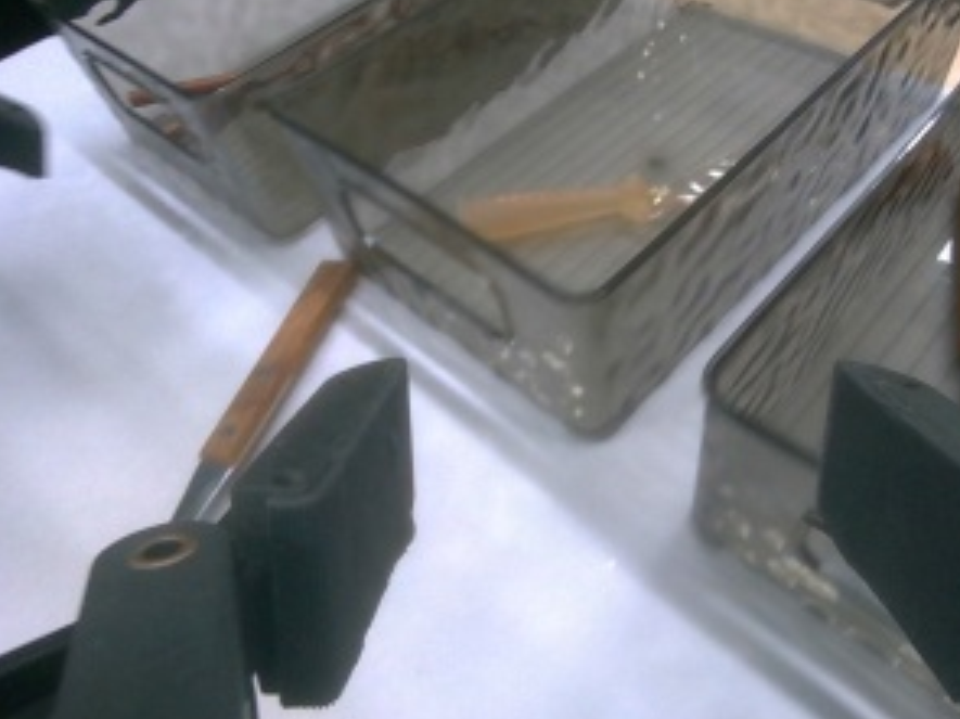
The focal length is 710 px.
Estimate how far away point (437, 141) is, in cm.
31.8
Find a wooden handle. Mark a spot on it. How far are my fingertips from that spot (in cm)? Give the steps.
Where the fingertips would meet: pixel (608, 399), depth ≈ 11.2 cm
Wooden handle: pixel (281, 362), depth ≈ 26.5 cm
Ahead = object depth - fingertip depth = 26.5 - 11.2 = 15.3 cm
Right of the fingertips ≈ -11.0 cm
Down from the fingertips ≈ -0.5 cm
Total distance = sqrt(ahead^2 + right^2 + down^2) = sqrt(15.3^2 + (-11.0)^2 + (-0.5)^2) = 18.9 cm
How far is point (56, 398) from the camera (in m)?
0.278
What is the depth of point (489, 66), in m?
0.323
